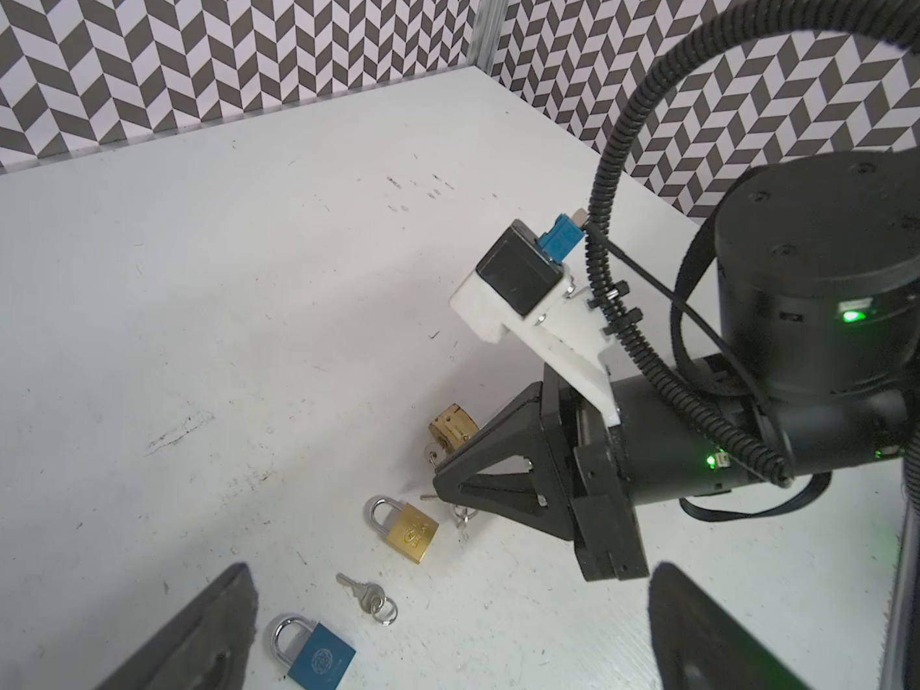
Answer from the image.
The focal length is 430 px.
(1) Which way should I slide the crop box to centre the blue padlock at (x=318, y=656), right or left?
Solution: left
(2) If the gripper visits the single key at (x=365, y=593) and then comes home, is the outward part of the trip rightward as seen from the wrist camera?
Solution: no
